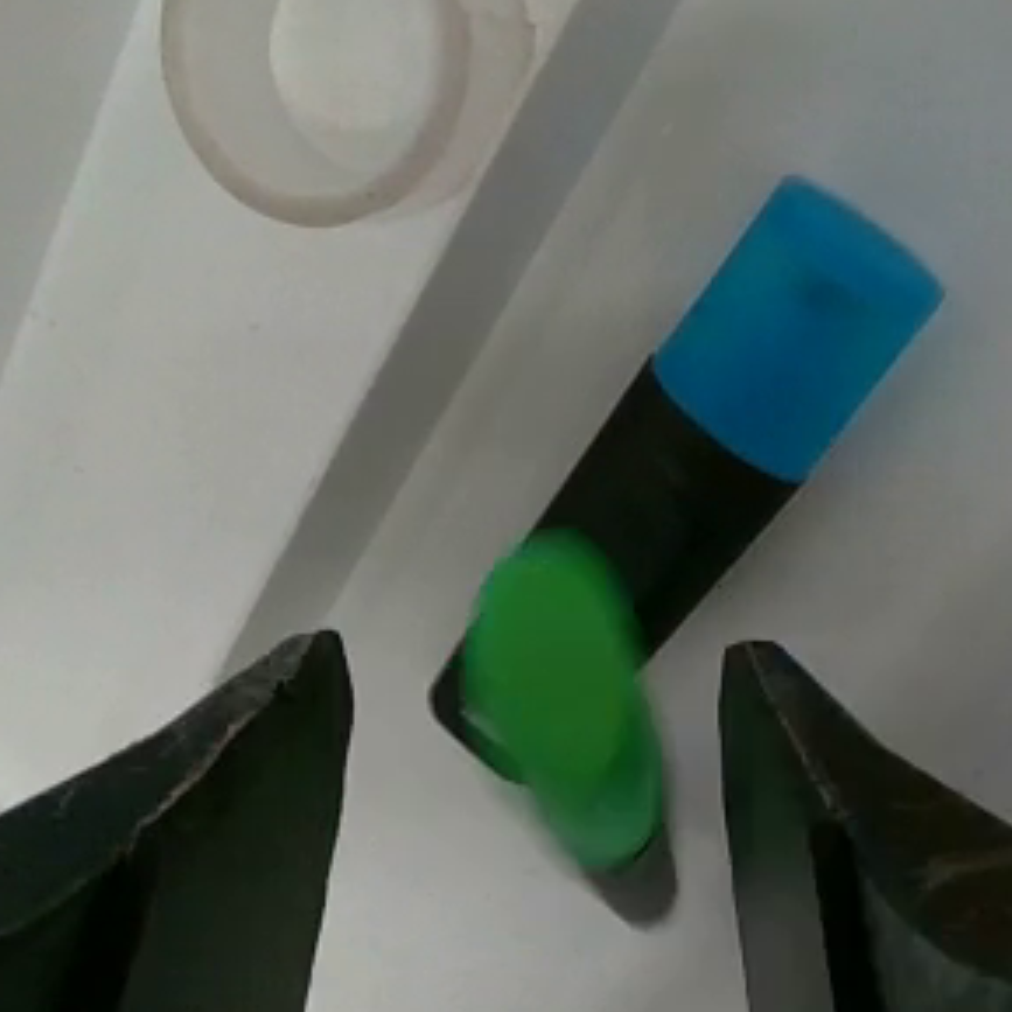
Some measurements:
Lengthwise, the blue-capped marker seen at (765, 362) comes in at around 6.0 centimeters.
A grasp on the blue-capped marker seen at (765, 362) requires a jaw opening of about 2.6 centimeters.
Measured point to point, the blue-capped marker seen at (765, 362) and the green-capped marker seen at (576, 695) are 5.6 centimeters apart.
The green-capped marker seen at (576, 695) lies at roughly 20.0 centimeters from the camera.
